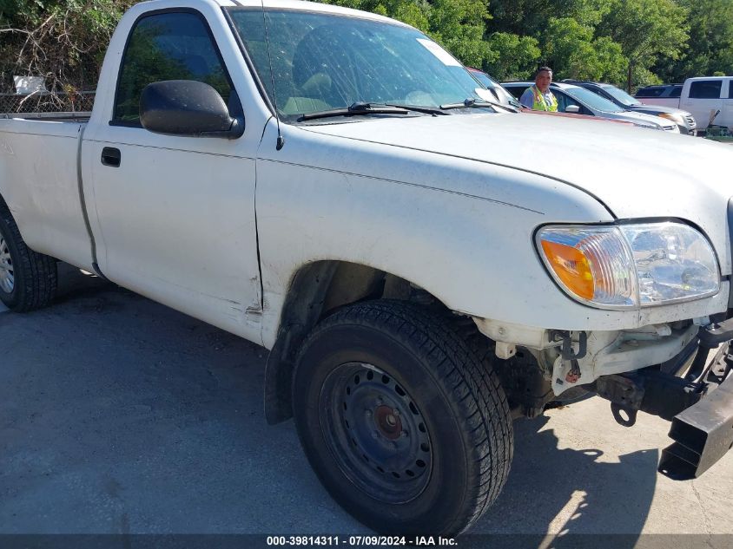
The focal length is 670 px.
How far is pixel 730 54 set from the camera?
33511 millimetres

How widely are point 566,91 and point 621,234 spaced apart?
12523 millimetres

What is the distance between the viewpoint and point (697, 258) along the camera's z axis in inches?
84.9

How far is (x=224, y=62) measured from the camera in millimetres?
3066

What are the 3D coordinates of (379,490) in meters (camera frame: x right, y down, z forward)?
(0.05, 0.87, 2.71)

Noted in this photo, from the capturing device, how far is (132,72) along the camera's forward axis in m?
3.71

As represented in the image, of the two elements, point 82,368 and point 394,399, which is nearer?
point 394,399

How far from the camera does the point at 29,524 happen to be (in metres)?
2.80

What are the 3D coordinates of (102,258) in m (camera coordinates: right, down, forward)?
(-1.56, -0.09, 3.95)

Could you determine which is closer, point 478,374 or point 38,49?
point 478,374

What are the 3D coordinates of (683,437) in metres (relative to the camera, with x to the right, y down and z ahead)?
(0.96, 0.49, 2.03)

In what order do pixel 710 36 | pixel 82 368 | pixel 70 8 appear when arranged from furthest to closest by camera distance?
pixel 710 36 → pixel 70 8 → pixel 82 368

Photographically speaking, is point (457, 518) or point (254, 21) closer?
point (457, 518)

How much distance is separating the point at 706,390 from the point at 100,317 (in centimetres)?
420

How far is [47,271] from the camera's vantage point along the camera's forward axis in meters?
4.95

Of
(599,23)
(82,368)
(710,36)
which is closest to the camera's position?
(82,368)

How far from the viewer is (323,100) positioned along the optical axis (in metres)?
3.05

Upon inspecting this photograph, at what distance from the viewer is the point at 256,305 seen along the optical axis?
9.83 ft

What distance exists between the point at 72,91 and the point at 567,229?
355 inches

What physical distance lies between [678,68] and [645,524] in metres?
36.4

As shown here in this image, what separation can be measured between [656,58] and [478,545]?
31998 millimetres

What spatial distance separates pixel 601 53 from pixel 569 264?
23.5m

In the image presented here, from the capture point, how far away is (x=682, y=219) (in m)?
2.16
